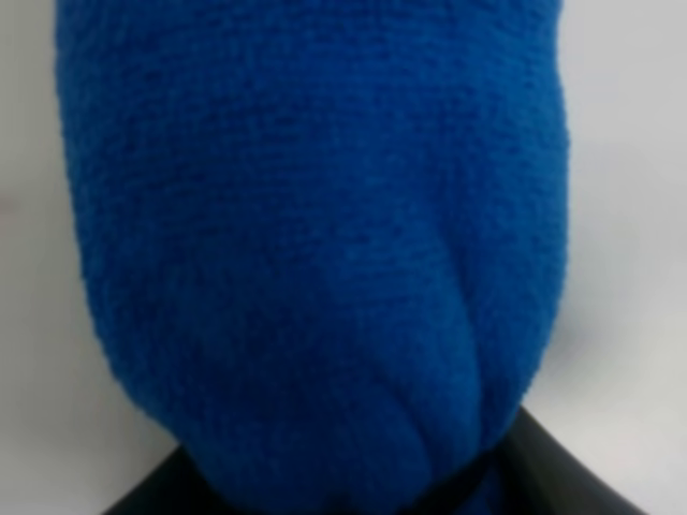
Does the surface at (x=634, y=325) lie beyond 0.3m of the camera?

No

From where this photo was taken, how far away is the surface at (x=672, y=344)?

The surface at (x=672, y=344) sits about 0.136m away.

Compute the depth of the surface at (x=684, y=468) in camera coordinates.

About 0.141m.

